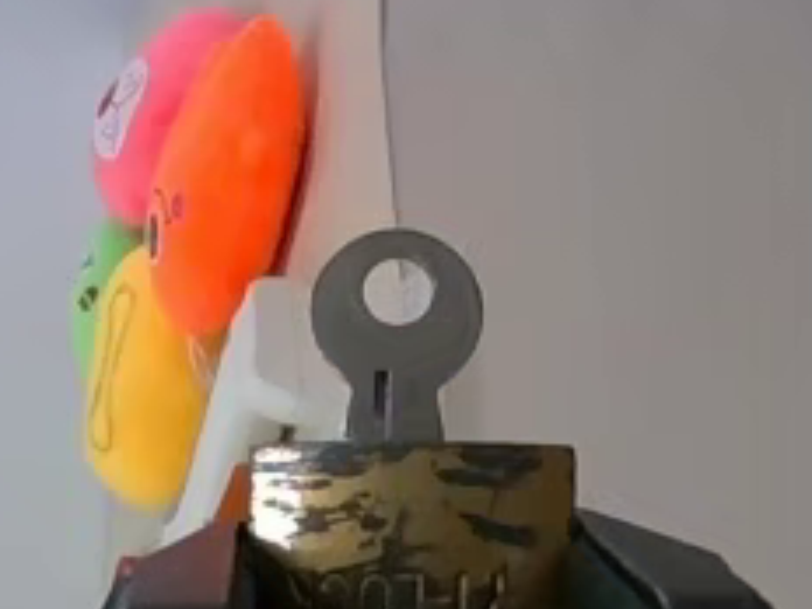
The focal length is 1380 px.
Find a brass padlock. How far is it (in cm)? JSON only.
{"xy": [414, 600], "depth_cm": 9.4}
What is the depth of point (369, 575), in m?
0.095
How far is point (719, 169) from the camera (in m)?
0.225
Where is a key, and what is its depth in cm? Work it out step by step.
Location: (397, 316)
Endpoints: (313, 334), (481, 334)
Apparent span = 481 − 313 = 168 px
Real span ≈ 1.2 cm
Depth = focal length × real span ÷ apparent span = 1380 × 1.2 ÷ 168 = 9.9 cm
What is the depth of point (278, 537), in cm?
9.6
